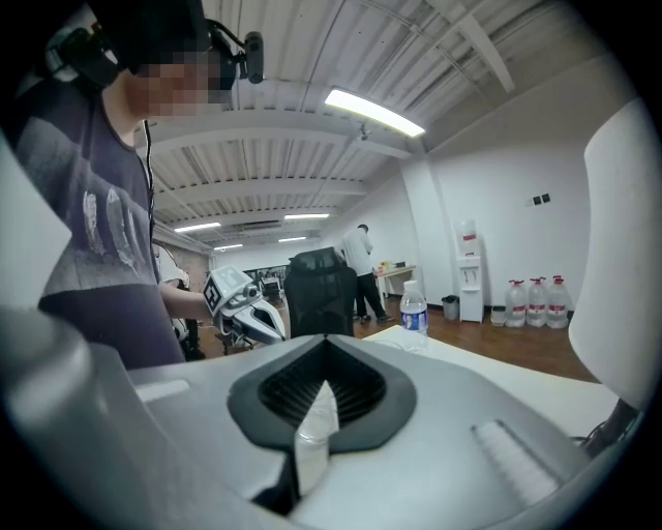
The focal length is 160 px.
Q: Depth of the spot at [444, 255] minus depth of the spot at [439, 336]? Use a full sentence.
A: With the spot at [439, 336] set to zero depth, the spot at [444, 255] sits at 0.53 metres.
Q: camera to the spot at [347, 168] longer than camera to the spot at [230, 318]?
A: yes
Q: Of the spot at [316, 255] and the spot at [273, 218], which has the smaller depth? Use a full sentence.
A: From the camera's viewpoint, the closer of the spot at [316, 255] and the spot at [273, 218] is the spot at [316, 255].
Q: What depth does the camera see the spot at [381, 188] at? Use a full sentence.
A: The spot at [381, 188] is at a depth of 3.15 metres.
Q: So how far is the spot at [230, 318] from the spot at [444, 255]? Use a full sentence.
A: distance from the spot at [230, 318] to the spot at [444, 255] is roughly 2.61 metres
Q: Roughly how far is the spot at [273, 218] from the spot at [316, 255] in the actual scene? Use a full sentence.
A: The estimated distance from the spot at [316, 255] to the spot at [273, 218] is 3.56 metres.
